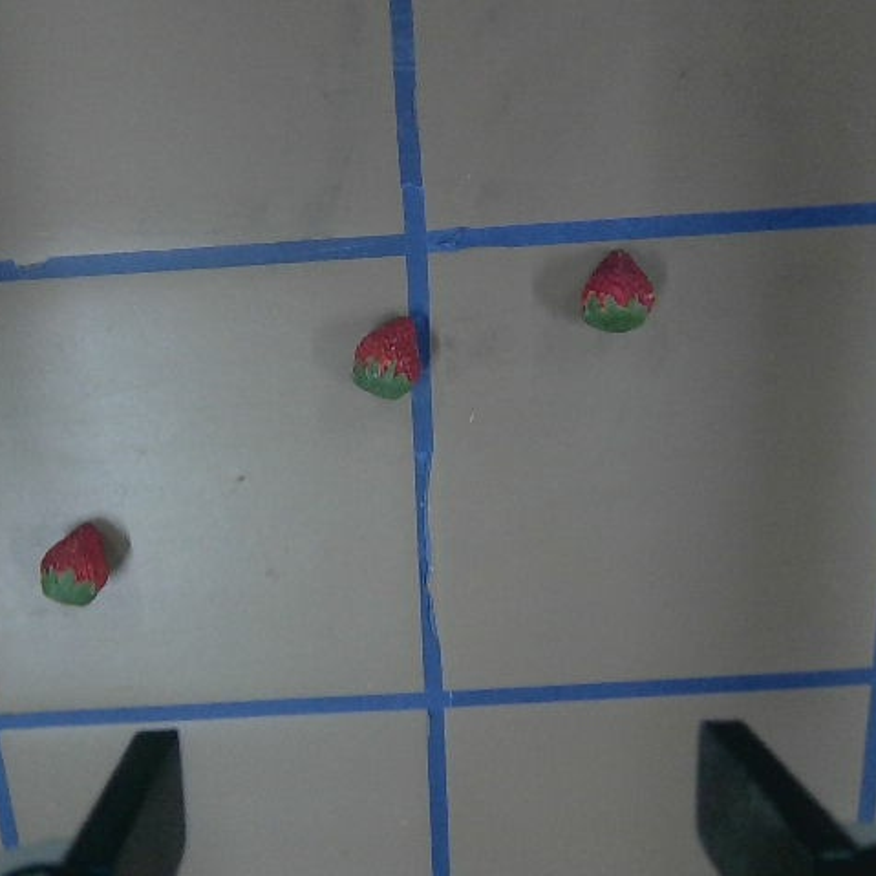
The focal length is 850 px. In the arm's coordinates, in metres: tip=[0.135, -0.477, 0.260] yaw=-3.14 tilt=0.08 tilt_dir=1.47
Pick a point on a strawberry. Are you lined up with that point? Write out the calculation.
Strawberry: pixel (617, 295)
Spot straight below the gripper: (403, 456)
Gap right in the image: about 0.094 m
Gap up in the image: about 0.078 m
Image right, in the arm's axes = (cos(yaw), sin(yaw)) = (cos(-3.14), sin(-3.14)) = (-1.000, -0.002)
Image up, in the arm's axes = (-sin(yaw), cos(yaw)) = (0.002, -1.000)
Move = gap right * image right + gap up * image up = 0.094 * (-1.000, -0.002) + 0.078 * (0.002, -1.000) = (-0.094, -0.078) m
Target = tip + move = (0.135, -0.477) + (-0.094, -0.078) = (0.041, -0.555) m
Distance to move = sqrt((-0.094)^2 + (-0.078)^2) = 0.122 m
Lined up (within 0.02 m)? 0.122 >= 0.02, so no
